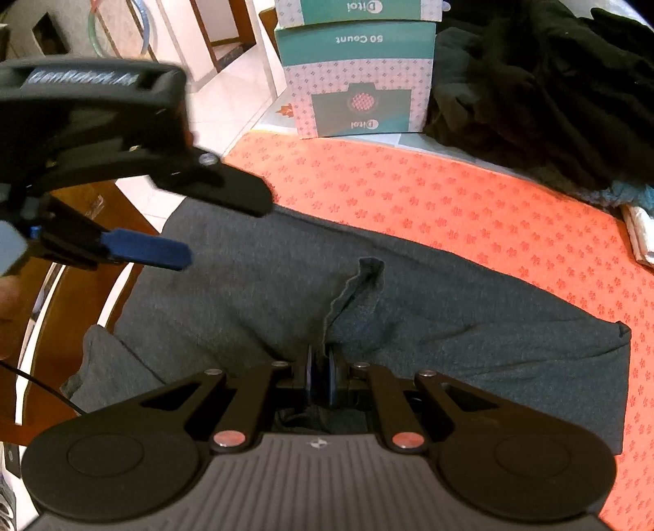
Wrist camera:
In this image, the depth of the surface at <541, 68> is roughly 16.2 cm.
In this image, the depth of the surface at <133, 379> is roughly 22.5 cm.
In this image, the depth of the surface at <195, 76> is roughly 226.9 cm.
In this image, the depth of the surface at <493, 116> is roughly 23.6 cm.
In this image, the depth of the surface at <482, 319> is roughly 21.8 cm.
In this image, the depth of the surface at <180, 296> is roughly 25.6 cm.
